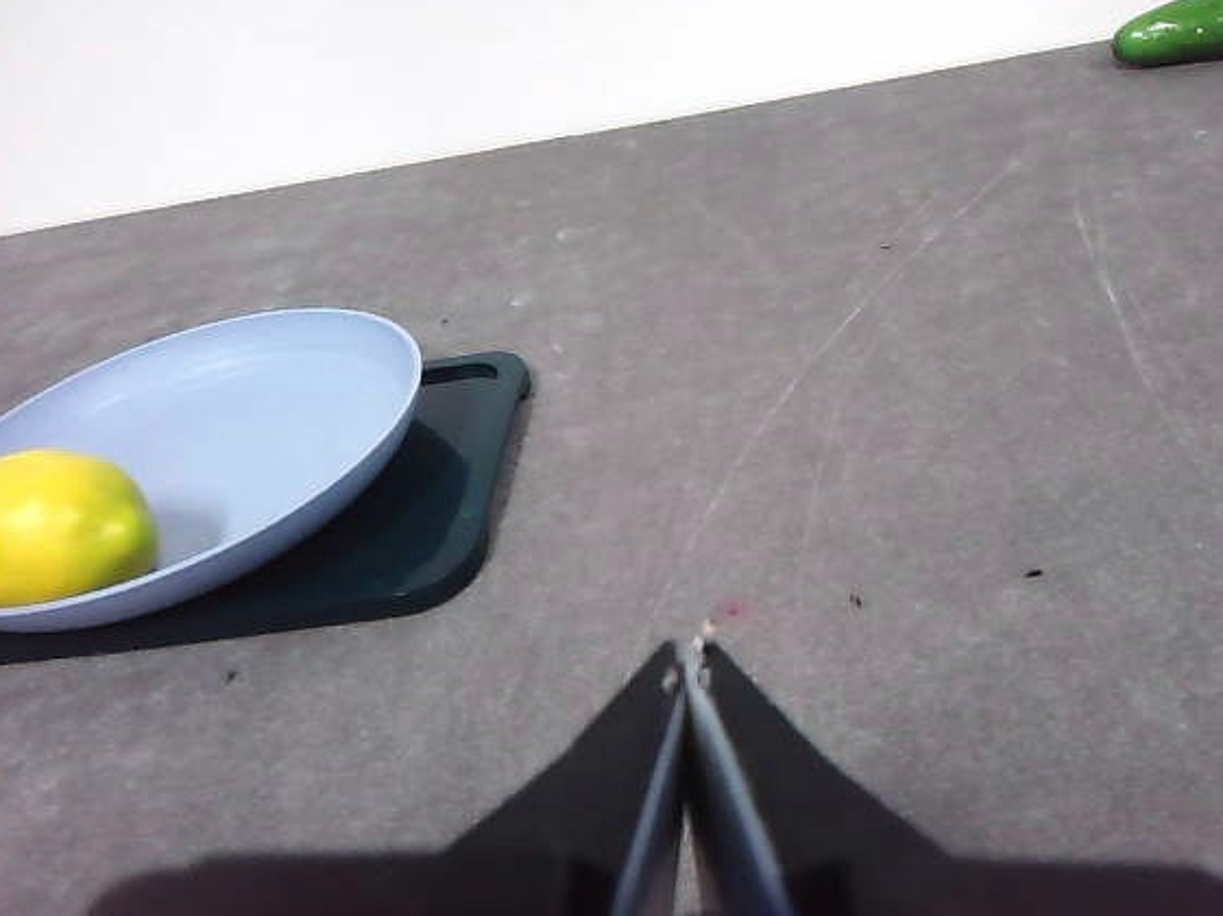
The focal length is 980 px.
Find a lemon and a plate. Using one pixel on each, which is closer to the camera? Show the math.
Lemon: pixel (64, 522), depth ≈ 30.6 cm
Plate: pixel (251, 424), depth ≈ 42.2 cm
Comparison: 30.6 < 42.2
Closer: lemon
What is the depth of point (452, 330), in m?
0.49
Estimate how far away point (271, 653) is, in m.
0.32
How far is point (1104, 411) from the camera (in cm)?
34.9
